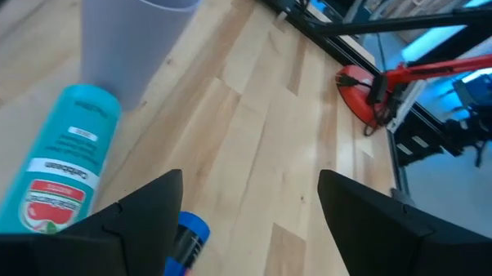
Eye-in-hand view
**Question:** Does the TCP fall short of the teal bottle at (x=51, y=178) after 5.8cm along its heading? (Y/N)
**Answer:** N

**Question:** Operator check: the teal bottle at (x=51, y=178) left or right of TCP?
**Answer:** left

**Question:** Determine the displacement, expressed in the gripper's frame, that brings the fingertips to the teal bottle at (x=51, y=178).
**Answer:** left 11.8cm, down 2.4cm, forward 4.0cm

